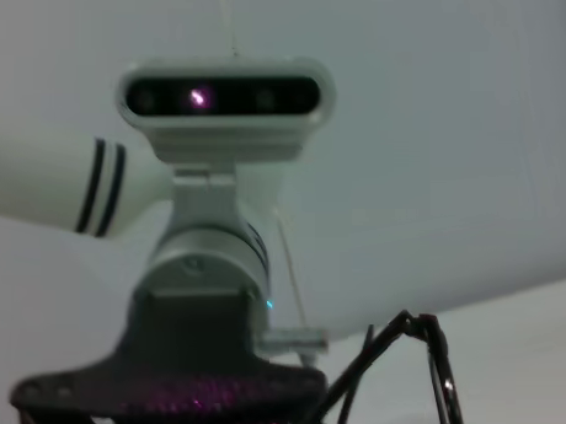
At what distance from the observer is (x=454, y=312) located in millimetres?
791

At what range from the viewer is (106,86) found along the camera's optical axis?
66.8cm

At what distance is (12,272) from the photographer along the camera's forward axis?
696mm

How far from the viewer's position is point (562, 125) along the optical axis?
766 millimetres

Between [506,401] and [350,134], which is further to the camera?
[350,134]

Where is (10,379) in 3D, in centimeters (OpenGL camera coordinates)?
(-26.0, -15.9, -72.0)

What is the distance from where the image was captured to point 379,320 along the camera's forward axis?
78.4 cm

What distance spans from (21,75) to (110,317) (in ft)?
0.792

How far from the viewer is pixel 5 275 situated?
69.6cm

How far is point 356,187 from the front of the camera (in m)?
0.740

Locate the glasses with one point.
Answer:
(439, 393)

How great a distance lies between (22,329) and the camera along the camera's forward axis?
71.1 cm

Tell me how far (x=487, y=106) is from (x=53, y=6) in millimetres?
422

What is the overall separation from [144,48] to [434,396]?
1.295ft

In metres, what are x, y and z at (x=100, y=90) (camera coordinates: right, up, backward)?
(-0.164, 0.110, -0.668)

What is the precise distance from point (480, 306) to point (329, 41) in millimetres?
325
